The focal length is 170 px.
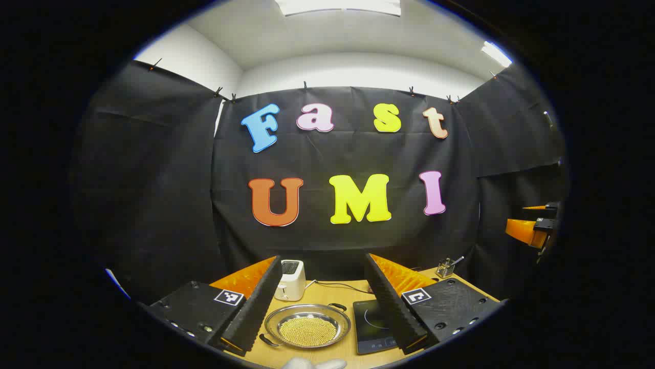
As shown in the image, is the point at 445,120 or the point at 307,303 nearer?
the point at 307,303

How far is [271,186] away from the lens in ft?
2.76

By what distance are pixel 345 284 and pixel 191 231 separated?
0.83m

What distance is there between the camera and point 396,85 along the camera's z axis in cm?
101.9

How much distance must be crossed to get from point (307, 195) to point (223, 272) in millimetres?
745

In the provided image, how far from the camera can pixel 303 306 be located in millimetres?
452

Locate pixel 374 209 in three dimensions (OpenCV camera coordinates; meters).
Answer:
(0.257, 0.133, 0.829)

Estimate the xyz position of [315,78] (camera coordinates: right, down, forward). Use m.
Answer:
(-0.100, -1.157, 1.216)

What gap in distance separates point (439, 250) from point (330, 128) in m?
1.04

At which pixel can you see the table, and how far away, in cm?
(335, 291), 60.8 cm

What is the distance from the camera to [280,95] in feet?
3.04

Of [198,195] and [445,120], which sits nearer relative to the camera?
[198,195]

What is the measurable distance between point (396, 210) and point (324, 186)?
0.42 metres

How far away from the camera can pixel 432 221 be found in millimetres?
777

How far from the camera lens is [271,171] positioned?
0.86 metres

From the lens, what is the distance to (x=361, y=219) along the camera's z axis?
0.82 meters

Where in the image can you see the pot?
(307,328)

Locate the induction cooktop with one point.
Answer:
[372, 326]

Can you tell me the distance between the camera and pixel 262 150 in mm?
868
